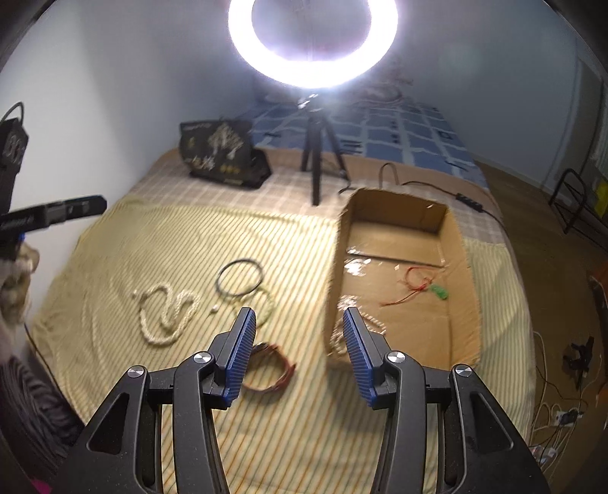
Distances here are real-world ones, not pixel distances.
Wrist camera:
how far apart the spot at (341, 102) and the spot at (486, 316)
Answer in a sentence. It's about 107.0 cm.
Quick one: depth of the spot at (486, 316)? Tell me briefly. Roughly 24.8 cm from the viewpoint.
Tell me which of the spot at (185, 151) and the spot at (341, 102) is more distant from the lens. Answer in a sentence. I think the spot at (341, 102).
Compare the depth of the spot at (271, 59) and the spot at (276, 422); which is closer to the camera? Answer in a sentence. It's the spot at (276, 422).
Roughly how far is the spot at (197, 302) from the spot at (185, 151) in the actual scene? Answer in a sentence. I'd say 39.5 cm.
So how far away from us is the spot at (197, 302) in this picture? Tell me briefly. Around 30.4 cm.
